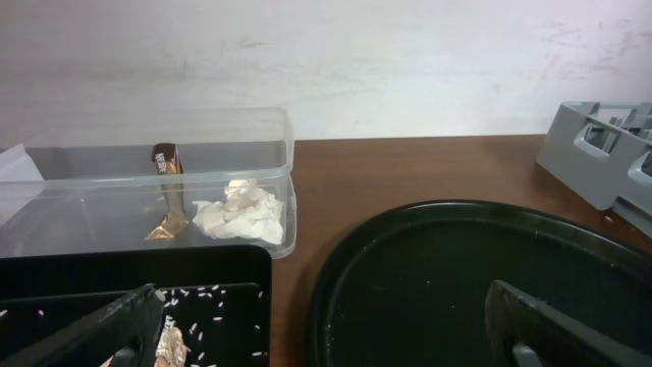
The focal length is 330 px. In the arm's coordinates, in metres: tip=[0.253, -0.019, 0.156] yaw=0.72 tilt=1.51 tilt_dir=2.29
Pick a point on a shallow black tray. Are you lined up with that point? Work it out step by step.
Shallow black tray: at (411, 270)
Going straight down, the gripper lands: below the image
Error right in the image: about 0.090 m
Error up in the image: about 0.183 m
Image right, in the arm's axes = (cos(yaw), sin(yaw)) = (cos(0.72), sin(0.72)) = (0.752, 0.659)
Image up, in the arm's axes = (-sin(yaw), cos(yaw)) = (-0.659, 0.752)
Move = error right * image right + error up * image up = 0.090 * (0.752, 0.659) + 0.183 * (-0.659, 0.752) = (-0.053, 0.197) m
Goal = tip + move = (0.253, -0.019) + (-0.053, 0.197) = (0.200, 0.178) m
Distance to move = sqrt((-0.053)^2 + 0.197^2) = 0.204 m
Lined up (within 0.02 m)? 0.204 >= 0.02, so no
